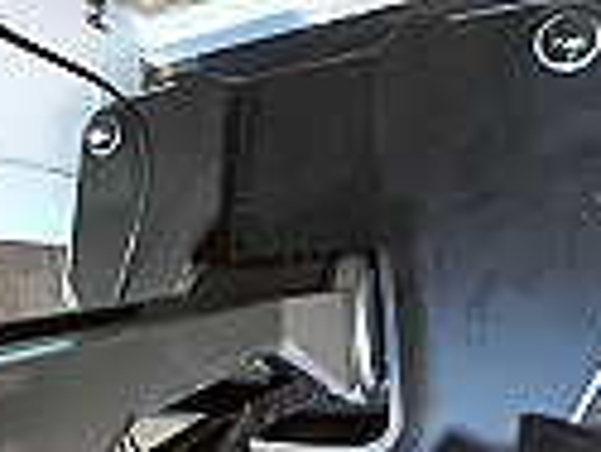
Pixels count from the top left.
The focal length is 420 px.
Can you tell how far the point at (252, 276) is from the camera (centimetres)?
37.5

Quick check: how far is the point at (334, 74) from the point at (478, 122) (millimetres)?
200

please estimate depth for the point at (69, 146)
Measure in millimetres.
671

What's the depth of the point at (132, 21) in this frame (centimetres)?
82.3

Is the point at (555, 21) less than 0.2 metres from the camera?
no

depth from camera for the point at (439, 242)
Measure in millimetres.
396

